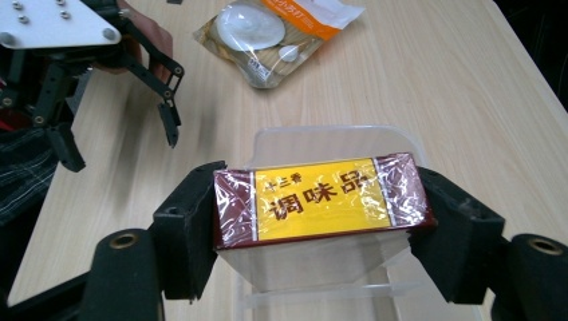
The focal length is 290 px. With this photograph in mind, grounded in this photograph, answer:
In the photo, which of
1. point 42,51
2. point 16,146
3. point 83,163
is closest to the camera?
point 42,51

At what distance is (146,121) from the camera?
1.071 feet

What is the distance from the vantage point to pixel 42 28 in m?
0.183

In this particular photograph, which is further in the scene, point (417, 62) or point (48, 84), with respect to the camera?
point (417, 62)

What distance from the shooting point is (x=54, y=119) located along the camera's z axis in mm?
224

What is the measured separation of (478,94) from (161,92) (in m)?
0.397

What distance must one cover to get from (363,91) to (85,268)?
353 millimetres

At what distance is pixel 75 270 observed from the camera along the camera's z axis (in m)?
0.247

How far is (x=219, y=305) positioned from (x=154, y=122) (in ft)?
0.676

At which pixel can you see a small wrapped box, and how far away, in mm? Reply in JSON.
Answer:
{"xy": [320, 199], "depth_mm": 68}

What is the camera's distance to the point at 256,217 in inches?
2.65

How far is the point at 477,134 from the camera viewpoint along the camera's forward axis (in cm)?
35.7

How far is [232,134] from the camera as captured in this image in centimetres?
32.7

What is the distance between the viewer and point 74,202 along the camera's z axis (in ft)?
0.904

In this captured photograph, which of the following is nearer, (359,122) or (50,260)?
(50,260)

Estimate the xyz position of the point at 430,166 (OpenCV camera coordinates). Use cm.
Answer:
(16.6, 0.7, 32.8)

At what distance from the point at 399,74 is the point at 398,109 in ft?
0.208

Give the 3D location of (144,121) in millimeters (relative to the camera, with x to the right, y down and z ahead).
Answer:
(-157, -44, 326)
